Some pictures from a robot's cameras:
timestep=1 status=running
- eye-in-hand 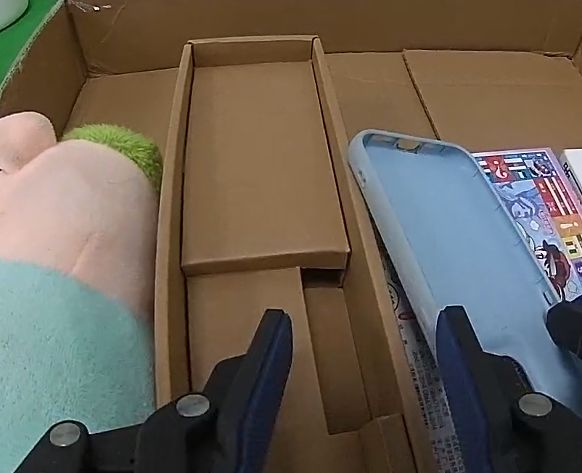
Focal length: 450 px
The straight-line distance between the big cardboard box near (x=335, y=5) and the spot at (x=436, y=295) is 9.0in.
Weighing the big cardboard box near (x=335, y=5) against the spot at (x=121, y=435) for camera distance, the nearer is the spot at (x=121, y=435).
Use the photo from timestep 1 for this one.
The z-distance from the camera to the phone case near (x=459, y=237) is 7.7in.
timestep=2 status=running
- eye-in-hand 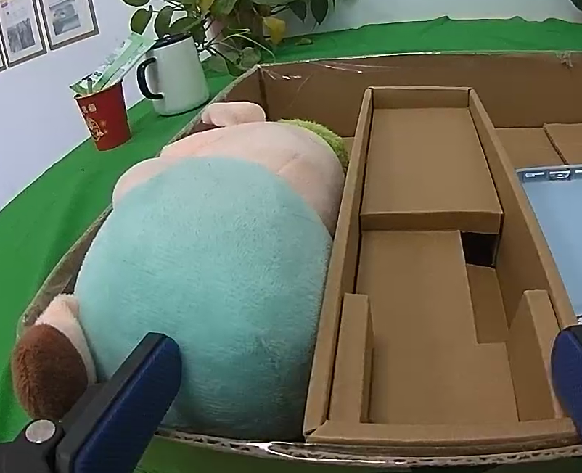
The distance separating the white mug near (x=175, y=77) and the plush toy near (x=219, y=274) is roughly 21.2in.
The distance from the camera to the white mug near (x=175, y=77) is 23.0in.
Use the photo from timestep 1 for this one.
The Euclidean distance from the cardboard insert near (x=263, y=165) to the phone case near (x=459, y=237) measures 3.8in.
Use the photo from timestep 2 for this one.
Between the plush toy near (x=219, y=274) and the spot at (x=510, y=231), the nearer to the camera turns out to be the plush toy near (x=219, y=274).
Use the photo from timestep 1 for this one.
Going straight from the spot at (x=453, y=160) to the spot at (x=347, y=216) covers 3.1in.
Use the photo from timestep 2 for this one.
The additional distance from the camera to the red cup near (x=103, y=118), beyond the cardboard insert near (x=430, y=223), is 13.3in.
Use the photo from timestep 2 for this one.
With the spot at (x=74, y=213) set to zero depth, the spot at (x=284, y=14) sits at 21.7in.
